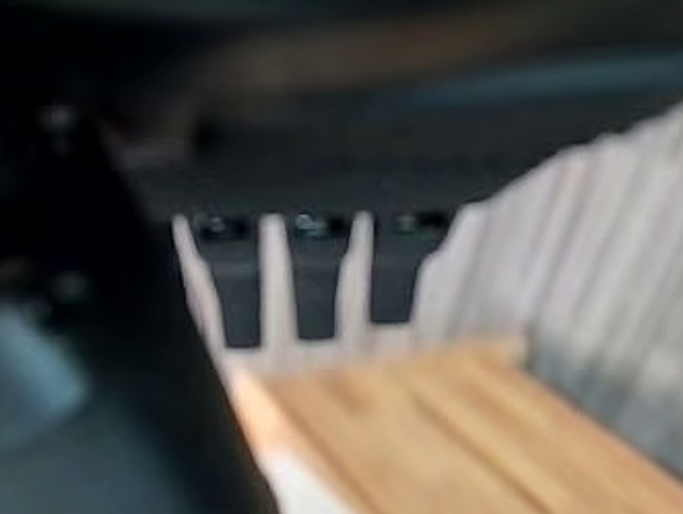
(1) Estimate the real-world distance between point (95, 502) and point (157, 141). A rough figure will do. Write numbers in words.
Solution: Four centimetres
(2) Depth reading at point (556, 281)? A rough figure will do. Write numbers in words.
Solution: Eighty-one centimetres
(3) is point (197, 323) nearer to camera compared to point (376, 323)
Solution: Yes
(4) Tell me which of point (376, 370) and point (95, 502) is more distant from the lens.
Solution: Point (376, 370)
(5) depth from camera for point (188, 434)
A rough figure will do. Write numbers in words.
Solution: Seven centimetres
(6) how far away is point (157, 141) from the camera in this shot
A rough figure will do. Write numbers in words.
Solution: Six centimetres
